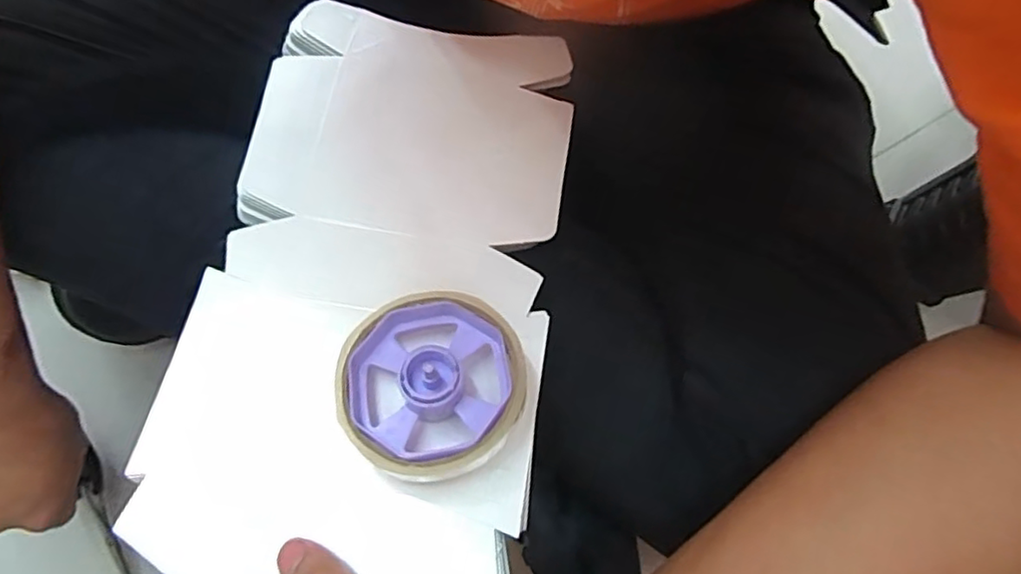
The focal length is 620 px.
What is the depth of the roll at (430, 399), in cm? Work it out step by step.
Edges: (334, 384), (528, 384)
True span ≈ 9.0 cm
Apparent span = 528 - 334 = 194 px
Distance = focal length · true span / apparent span = 620 · 9.0 / 194 = 28.8 cm
